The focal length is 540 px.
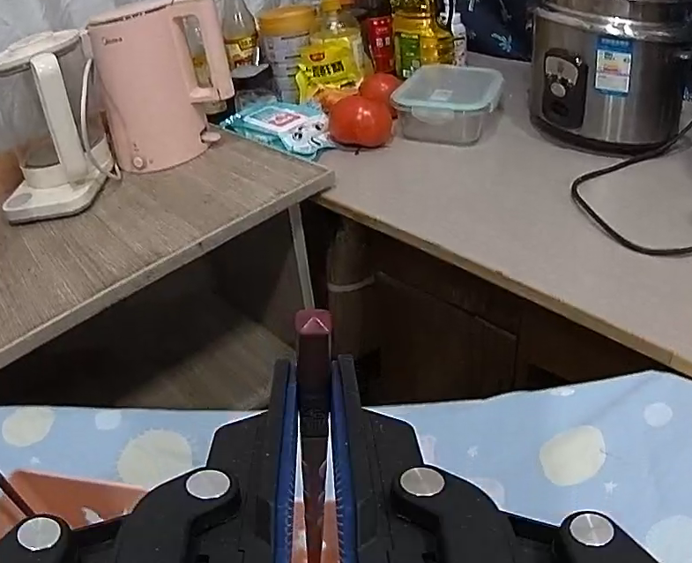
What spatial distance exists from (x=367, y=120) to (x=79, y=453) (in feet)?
1.884

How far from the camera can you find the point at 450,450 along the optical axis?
39.0 cm

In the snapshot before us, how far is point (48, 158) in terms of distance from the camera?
66.2 cm

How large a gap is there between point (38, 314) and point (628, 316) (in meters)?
0.576

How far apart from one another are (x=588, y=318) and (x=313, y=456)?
426 millimetres

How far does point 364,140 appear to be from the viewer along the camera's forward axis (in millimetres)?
769

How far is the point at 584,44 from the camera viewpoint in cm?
62.1

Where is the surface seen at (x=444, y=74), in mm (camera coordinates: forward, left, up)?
(824, -162, 329)

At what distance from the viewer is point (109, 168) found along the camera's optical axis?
0.735m

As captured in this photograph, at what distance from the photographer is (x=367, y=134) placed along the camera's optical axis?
0.763 m

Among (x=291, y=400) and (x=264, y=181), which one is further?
(x=264, y=181)

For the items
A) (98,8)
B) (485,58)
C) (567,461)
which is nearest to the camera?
(567,461)

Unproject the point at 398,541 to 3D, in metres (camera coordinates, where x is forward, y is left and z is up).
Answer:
(0.069, -0.007, -0.036)

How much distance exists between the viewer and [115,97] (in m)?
0.668

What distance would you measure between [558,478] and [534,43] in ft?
2.005

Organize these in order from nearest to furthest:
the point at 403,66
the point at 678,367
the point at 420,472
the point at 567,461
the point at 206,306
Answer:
the point at 420,472, the point at 567,461, the point at 678,367, the point at 403,66, the point at 206,306

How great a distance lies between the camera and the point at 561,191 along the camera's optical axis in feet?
2.114

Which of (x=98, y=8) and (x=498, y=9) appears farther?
(x=498, y=9)

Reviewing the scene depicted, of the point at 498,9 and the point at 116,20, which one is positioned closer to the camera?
the point at 116,20

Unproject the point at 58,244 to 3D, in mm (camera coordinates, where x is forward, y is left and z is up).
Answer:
(599, 348, 40)

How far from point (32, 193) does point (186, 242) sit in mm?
282

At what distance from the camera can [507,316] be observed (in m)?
0.725

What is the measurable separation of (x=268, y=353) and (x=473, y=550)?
34.85 inches
